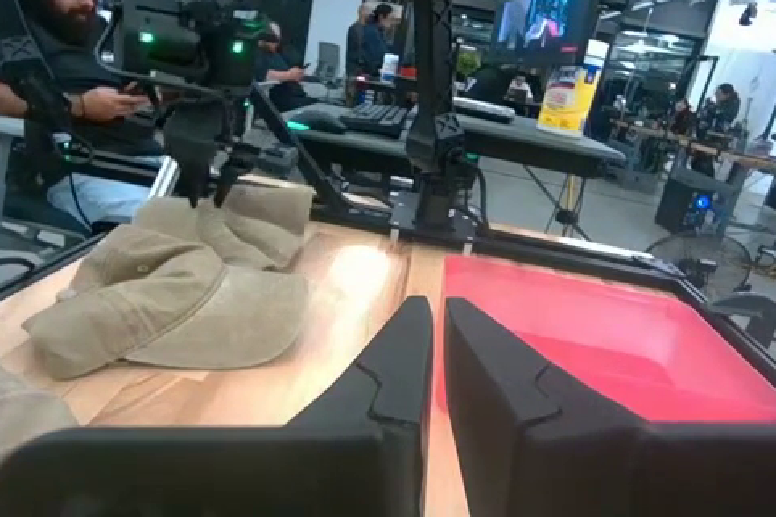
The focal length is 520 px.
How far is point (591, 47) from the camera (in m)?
1.10
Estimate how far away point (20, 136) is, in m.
1.29
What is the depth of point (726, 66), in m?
4.59
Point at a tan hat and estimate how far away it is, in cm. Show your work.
Pixel: (253, 229)
Endpoints: (132, 223), (305, 228)
Size in the image = √((305 − 132)² + (228 − 223)²) = 173 px
Actual size ≈ 19.4 cm
Depth = focal length × actual size ÷ size in the image = 520 × 19.4 ÷ 173 = 58.3 cm
